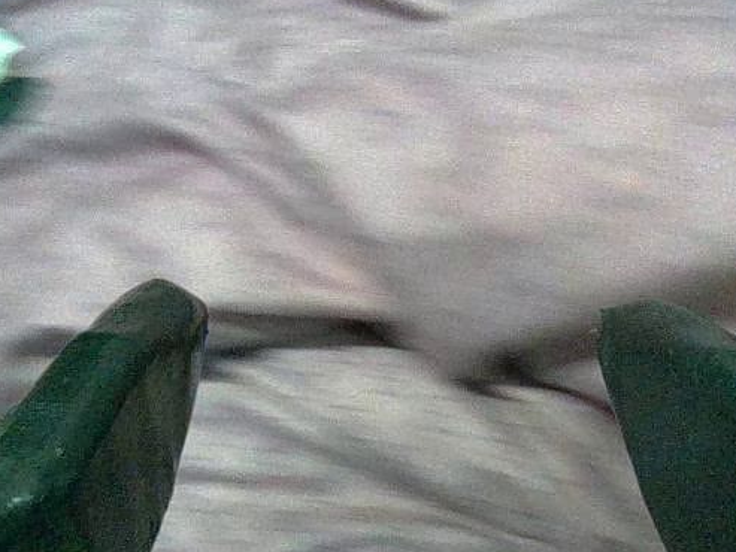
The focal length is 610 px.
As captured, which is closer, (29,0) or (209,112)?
(209,112)

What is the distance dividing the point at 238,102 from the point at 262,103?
0.035 feet

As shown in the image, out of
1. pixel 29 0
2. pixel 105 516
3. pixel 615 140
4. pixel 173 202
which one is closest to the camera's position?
pixel 105 516

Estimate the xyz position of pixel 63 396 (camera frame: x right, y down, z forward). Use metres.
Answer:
(-0.033, 0.013, 0.064)

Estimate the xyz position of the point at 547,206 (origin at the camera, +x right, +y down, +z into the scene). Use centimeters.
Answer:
(4.0, -1.5, 13.7)

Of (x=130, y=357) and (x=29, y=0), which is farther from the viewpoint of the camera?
(x=29, y=0)

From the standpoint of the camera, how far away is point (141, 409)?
0.070 m

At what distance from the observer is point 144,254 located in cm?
17.5

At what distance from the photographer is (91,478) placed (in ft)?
0.198

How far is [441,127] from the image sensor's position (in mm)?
159

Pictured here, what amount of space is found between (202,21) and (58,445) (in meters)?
0.225

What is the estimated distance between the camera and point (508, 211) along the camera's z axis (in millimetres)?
141

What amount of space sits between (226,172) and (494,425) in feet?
0.345

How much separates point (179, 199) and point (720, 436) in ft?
0.497

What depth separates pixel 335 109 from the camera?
0.171 m

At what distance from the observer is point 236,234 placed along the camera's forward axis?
0.169 m

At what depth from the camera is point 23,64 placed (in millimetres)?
270

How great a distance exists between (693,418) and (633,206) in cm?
6.3

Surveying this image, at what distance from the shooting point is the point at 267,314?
0.169 metres

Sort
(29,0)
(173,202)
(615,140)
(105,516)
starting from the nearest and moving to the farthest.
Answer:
(105,516), (615,140), (173,202), (29,0)

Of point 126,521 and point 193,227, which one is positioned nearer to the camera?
point 126,521

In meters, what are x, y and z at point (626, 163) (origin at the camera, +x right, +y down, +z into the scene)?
(0.057, -0.025, 0.135)

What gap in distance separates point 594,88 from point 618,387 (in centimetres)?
8.6
